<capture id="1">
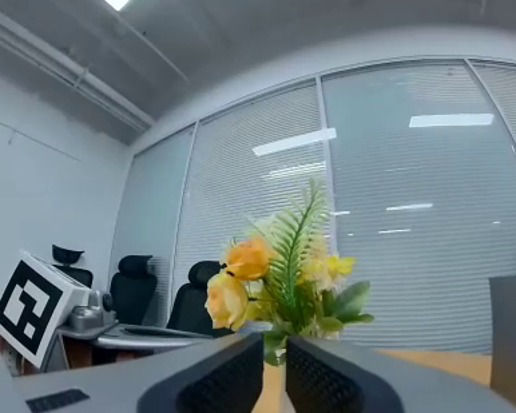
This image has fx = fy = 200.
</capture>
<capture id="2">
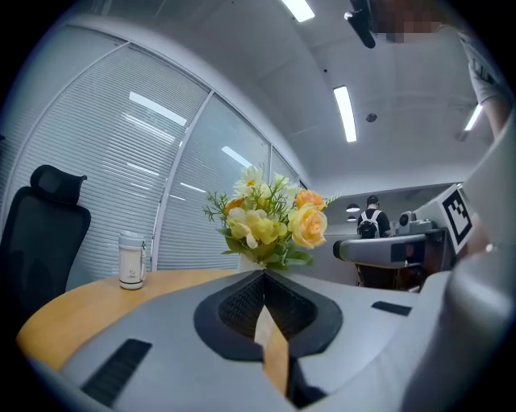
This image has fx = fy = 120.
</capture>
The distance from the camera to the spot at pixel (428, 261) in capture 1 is two feet.
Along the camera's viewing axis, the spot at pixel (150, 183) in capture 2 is two feet out.
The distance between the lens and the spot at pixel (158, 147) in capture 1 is seven feet.
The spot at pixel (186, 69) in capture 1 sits eight feet from the camera.
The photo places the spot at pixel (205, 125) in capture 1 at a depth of six feet.
